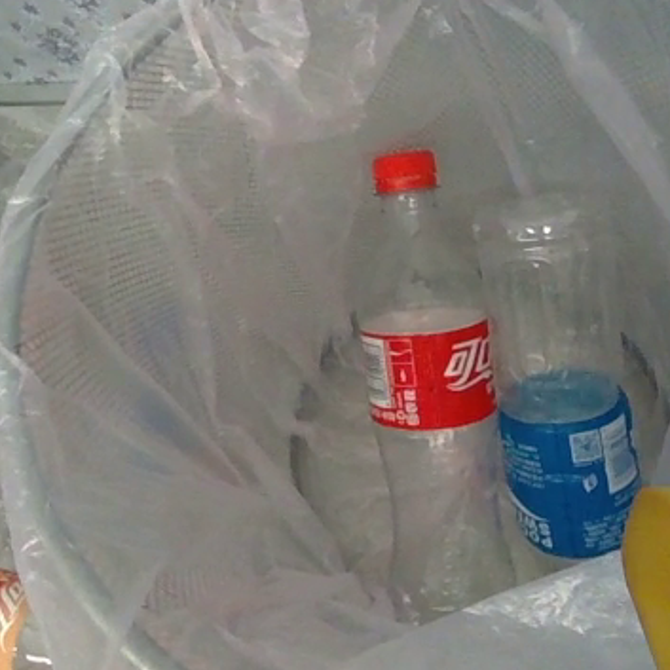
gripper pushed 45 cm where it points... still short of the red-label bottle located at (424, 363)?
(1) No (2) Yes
1
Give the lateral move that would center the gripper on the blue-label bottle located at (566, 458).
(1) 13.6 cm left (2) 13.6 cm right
2
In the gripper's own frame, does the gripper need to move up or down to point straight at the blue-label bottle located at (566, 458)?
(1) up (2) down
2
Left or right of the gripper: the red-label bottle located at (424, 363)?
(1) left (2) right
2
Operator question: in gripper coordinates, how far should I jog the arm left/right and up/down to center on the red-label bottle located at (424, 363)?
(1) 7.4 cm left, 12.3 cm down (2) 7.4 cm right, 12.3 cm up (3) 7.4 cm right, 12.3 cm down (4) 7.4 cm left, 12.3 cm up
3
